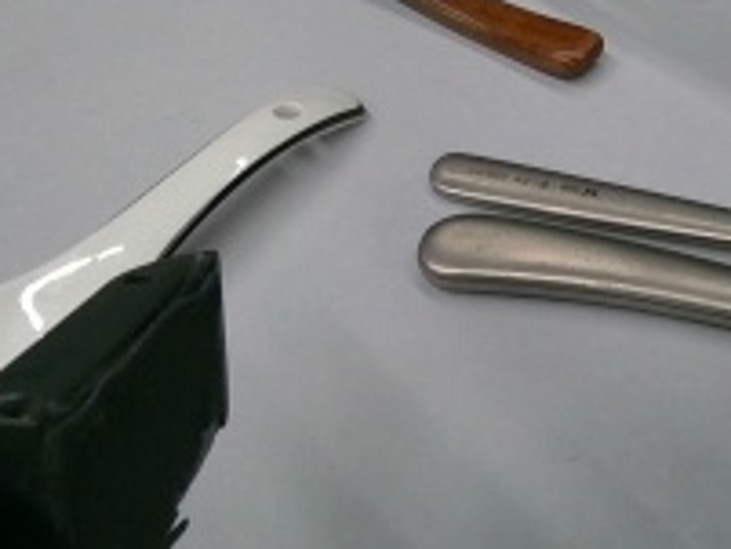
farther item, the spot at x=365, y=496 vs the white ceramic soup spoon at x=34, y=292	white ceramic soup spoon at x=34, y=292
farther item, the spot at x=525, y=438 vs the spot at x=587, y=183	spot at x=587, y=183
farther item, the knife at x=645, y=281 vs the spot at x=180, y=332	knife at x=645, y=281
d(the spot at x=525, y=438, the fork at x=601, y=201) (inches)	2
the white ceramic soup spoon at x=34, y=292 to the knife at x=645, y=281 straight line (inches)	5
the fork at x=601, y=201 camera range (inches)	6
